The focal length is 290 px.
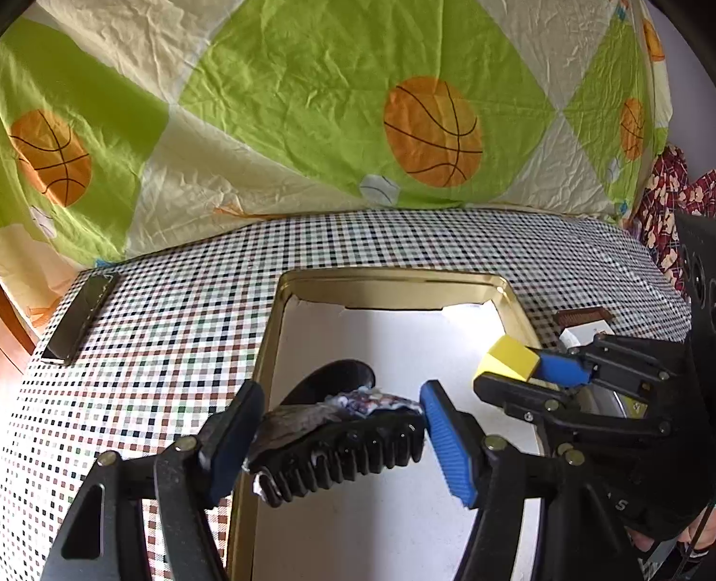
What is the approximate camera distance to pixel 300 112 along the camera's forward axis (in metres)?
0.282

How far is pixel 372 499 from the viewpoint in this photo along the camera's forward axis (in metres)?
0.142

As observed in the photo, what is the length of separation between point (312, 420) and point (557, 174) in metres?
0.560

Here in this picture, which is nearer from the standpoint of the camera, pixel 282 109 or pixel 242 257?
pixel 282 109

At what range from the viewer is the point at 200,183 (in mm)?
313

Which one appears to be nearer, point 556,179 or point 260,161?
point 260,161

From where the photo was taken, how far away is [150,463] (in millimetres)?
60

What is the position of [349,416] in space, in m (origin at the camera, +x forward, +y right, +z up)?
(0.100, -0.003, -0.046)

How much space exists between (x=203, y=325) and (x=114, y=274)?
207 mm

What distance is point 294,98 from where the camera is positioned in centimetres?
26.8

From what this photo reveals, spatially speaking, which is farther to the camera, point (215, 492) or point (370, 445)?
point (370, 445)

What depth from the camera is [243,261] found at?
1.086ft

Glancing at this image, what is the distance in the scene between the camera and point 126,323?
0.809 feet

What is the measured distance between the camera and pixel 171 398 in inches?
7.49

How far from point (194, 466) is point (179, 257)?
35.4 centimetres

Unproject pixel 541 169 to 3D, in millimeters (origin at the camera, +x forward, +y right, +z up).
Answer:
(400, 317, 213)

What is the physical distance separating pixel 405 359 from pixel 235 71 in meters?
0.334

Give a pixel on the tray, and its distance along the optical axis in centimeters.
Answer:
[512,302], 22.0 centimeters
